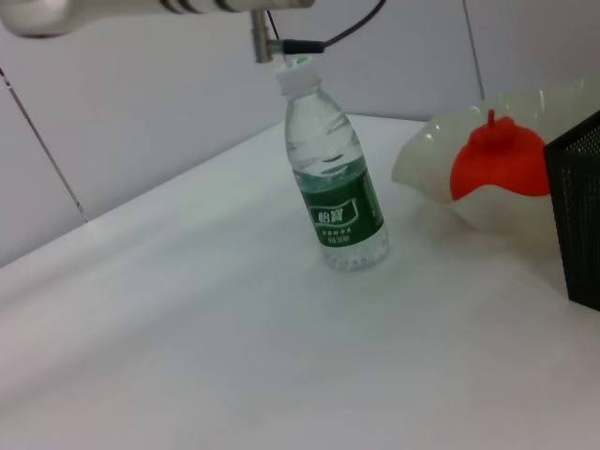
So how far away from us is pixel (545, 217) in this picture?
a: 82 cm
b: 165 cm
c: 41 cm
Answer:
c
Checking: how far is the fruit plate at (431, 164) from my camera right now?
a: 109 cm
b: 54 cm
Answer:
b
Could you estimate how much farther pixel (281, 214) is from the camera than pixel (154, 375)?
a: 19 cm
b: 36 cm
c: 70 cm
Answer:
a
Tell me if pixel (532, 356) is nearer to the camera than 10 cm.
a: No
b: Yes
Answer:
a
